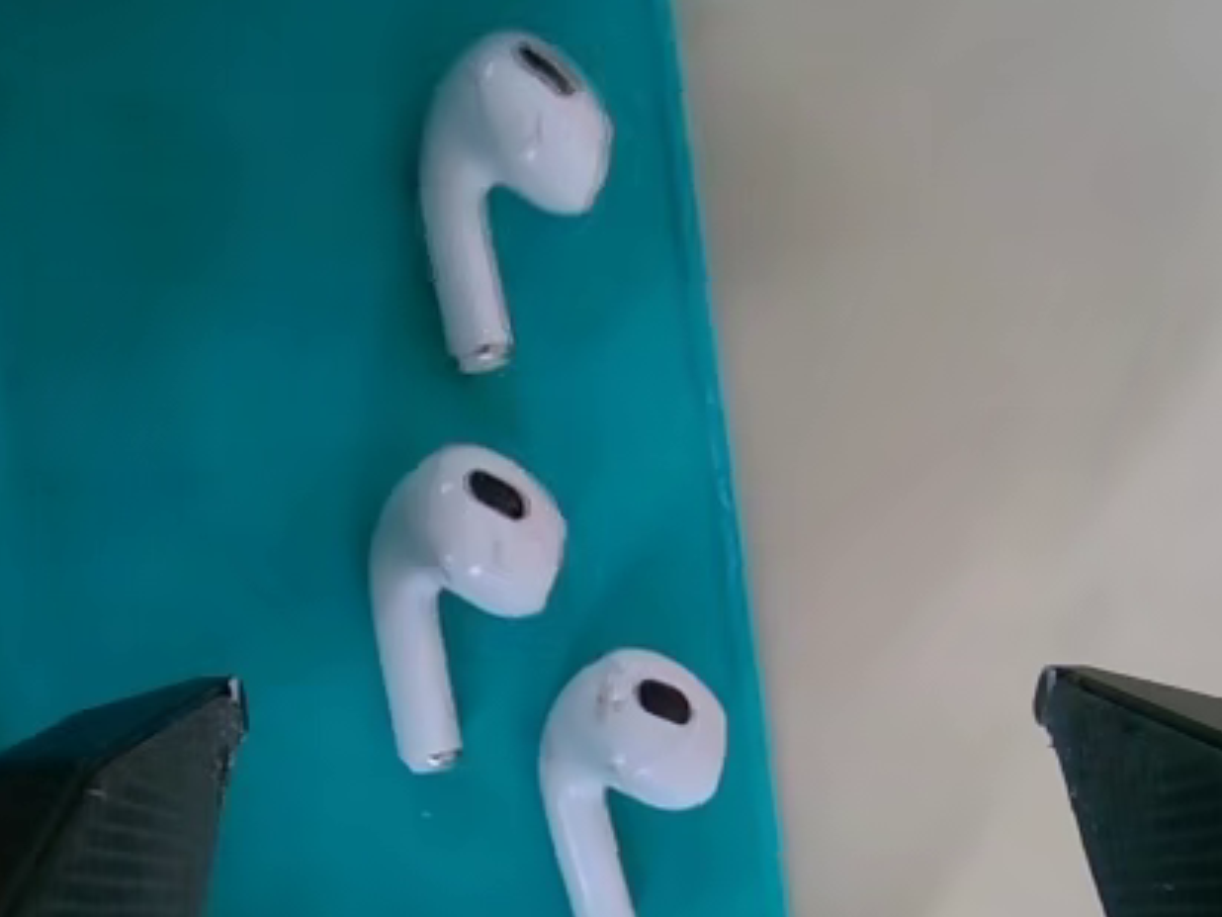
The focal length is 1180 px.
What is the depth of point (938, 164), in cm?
15.0
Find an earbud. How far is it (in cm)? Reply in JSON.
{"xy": [517, 123], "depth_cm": 12.3}
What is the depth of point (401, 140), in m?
0.135
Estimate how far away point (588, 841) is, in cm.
14.0
